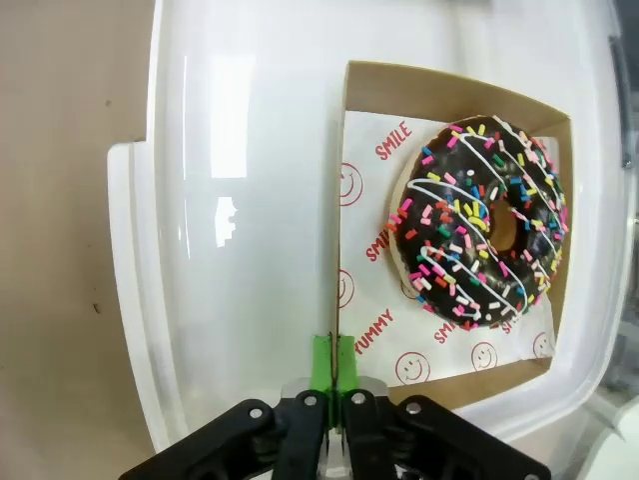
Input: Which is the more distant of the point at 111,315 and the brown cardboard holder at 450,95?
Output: The farther one is the point at 111,315.
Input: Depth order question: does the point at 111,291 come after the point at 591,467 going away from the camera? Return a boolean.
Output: false
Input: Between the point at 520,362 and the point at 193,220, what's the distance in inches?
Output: Looks like 6.9 in.
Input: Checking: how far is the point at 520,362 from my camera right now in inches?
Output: Depth: 6.4 in.
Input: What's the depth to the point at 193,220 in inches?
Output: Approximately 5.7 in.
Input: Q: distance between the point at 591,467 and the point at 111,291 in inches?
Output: Somewhere around 19.6 in.
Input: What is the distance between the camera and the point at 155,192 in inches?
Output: About 4.9 in from the camera.
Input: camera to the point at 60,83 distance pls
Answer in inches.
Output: Roughly 5.0 in.
